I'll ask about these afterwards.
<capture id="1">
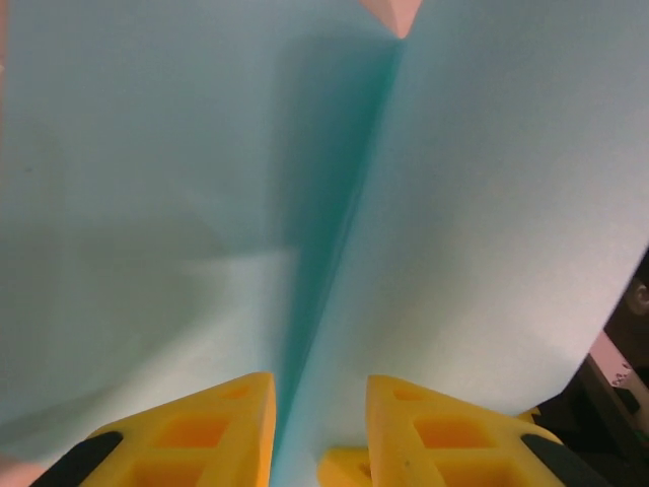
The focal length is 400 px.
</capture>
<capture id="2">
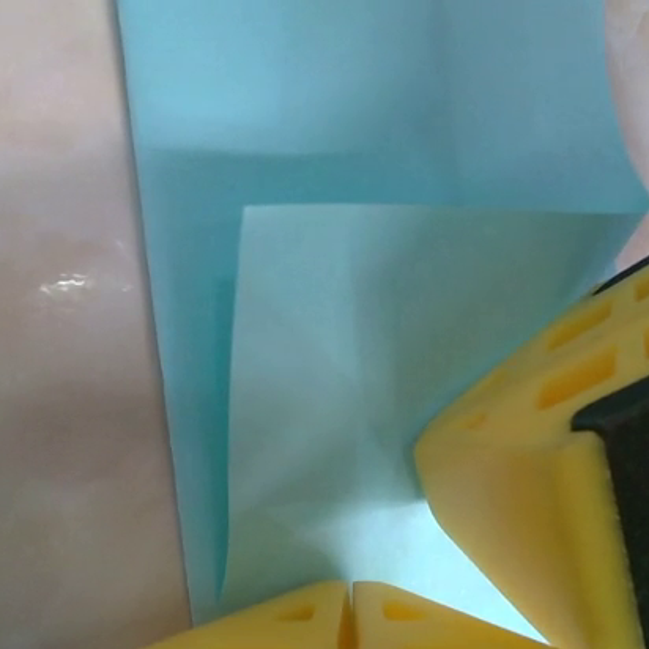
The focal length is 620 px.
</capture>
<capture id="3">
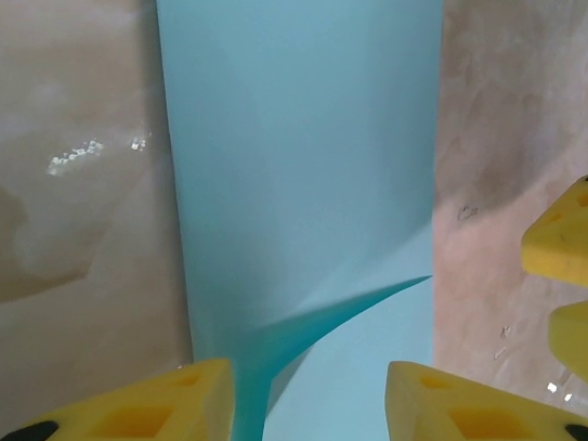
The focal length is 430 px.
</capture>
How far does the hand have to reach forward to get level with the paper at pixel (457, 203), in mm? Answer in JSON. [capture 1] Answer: {"estimate_mm": 12}
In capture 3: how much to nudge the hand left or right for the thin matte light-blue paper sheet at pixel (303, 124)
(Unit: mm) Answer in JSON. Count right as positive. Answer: {"right_mm": -2}
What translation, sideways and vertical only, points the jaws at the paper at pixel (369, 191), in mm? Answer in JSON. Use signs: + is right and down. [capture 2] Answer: {"right_mm": 3, "down_mm": -57}
